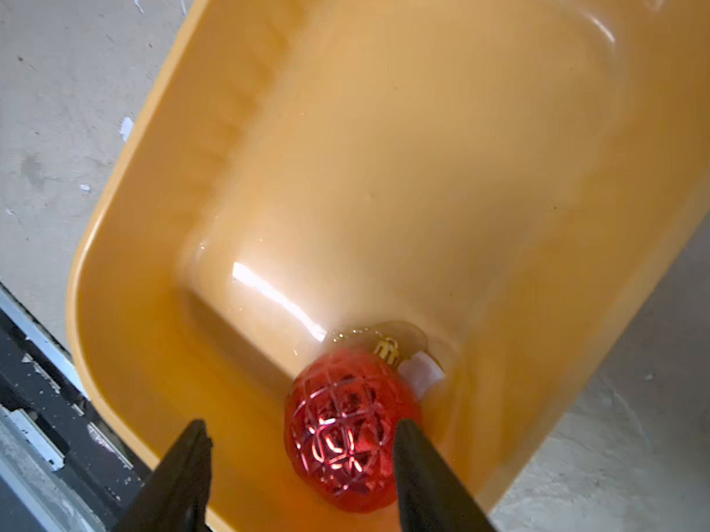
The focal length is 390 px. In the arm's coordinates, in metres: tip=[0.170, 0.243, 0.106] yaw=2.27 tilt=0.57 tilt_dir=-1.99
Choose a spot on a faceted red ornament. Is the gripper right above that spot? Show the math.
Faceted red ornament: at (350, 400)
Spot straight below the gripper: (340, 372)
Offset right in the image: about 0.004 m
Offset up in the image: about -0.007 m
Image right, in the arm's axes = (cos(yaw), sin(yaw)) = (cos(2.27), sin(2.27)) = (-0.644, 0.765)
Image up, in the arm's axes = (-sin(yaw), cos(yaw)) = (-0.765, -0.644)
Move = offset right * image right + offset up * image up = 0.004 * (-0.644, 0.765) + (-0.007) * (-0.765, -0.644) = (0.003, 0.008) m
Target = tip + move = (0.170, 0.243) + (0.003, 0.008) = (0.173, 0.251) m
Distance to move = sqrt(0.003^2 + 0.008^2) = 0.009 m
Lined up (within 0.02 m)? 0.009 < 0.02, so yes
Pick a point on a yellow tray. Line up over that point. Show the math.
Yellow tray: at (481, 74)
Spot straight below the gripper: (340, 372)
Offset right in the image: about 0.056 m
Offset up in the image: about 0.115 m
Image right, in the arm's axes = (cos(yaw), sin(yaw)) = (cos(2.27), sin(2.27)) = (-0.644, 0.765)
Image up, in the arm's axes = (-sin(yaw), cos(yaw)) = (-0.765, -0.644)
Move = offset right * image right + offset up * image up = 0.056 * (-0.644, 0.765) + 0.115 * (-0.765, -0.644) = (-0.124, -0.031) m
Target = tip + move = (0.170, 0.243) + (-0.124, -0.031) = (0.046, 0.212) m
Distance to move = sqrt((-0.124)^2 + (-0.031)^2) = 0.128 m
Lined up before moving (within 0.02 m)? 0.128 >= 0.02, so no
